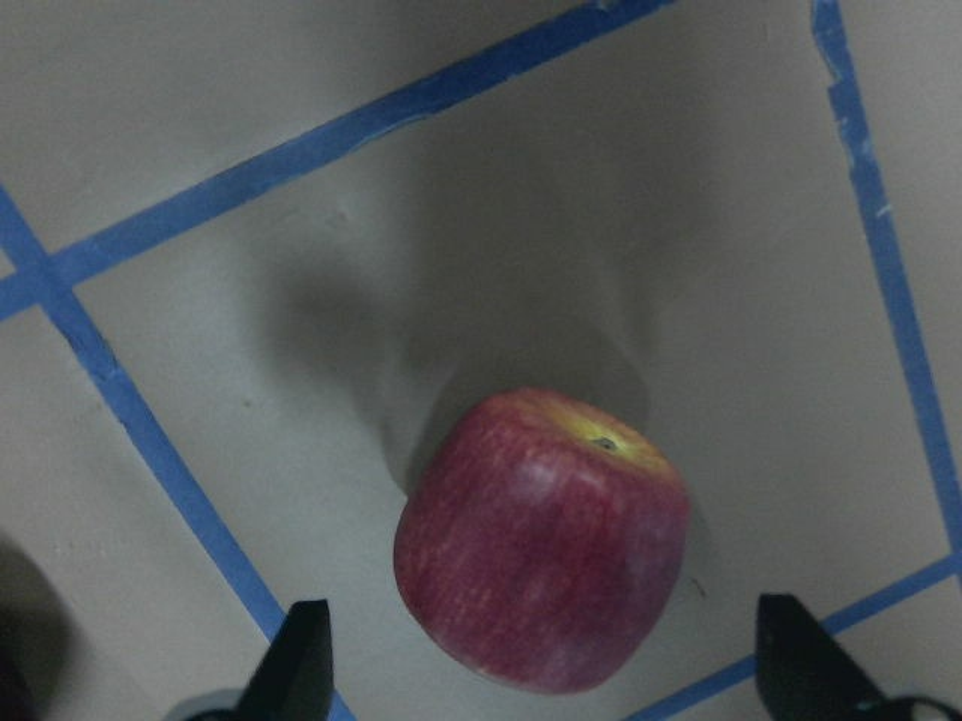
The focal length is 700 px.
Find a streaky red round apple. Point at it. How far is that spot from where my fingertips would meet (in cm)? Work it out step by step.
Where the fingertips would meet: at (538, 612), depth ≈ 16.0 cm
Streaky red round apple: at (538, 541), depth ≈ 17.2 cm
Ahead = object depth - fingertip depth = 17.2 - 16.0 = 1.2 cm
Right of the fingertips ≈ 0.1 cm
Down from the fingertips ≈ -1.3 cm
Total distance = sqrt(ahead^2 + right^2 + down^2) = sqrt(1.2^2 + 0.1^2 + (-1.3)^2) = 1.8 cm
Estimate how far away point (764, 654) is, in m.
0.142
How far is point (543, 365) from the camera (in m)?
0.216
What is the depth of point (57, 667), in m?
0.218
